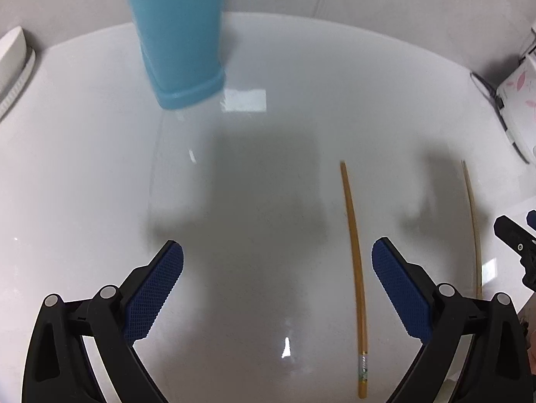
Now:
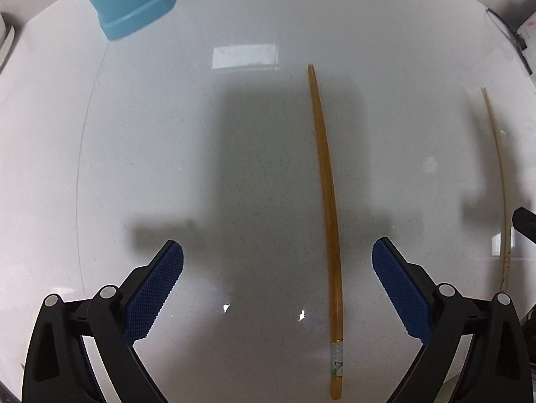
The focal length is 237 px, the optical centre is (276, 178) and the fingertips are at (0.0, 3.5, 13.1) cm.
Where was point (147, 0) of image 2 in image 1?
[204, 78]
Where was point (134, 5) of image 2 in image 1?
[191, 81]
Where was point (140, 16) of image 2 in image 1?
[196, 93]
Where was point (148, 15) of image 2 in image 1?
[203, 93]
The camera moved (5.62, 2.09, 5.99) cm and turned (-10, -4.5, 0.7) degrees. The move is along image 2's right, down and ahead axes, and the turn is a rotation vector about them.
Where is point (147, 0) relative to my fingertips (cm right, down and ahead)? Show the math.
Same point in image 1: (204, 78)
Lens distortion: too large to triangulate
Estimated depth ≈ 13.9 cm
Right of the camera ≈ -11.3 cm
Down from the camera ≈ -15.5 cm
From the fingertips = (right, down, depth) - fingertips = (-11.3, -15.5, 13.9) - (0.0, 3.5, 13.1) = (-11.3, -19.0, 0.8) cm
Between the fingers? no
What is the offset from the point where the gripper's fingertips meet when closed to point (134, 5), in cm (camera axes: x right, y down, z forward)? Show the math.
Same point in image 1: (191, 81)
Lens distortion: too large to triangulate
Estimated depth ≈ 13.6 cm
Right of the camera ≈ -12.4 cm
Down from the camera ≈ -15.0 cm
From the fingertips = (right, down, depth) - fingertips = (-12.4, -15.0, 13.6) - (0.0, 3.5, 13.1) = (-12.4, -18.5, 0.5) cm
Between the fingers? no
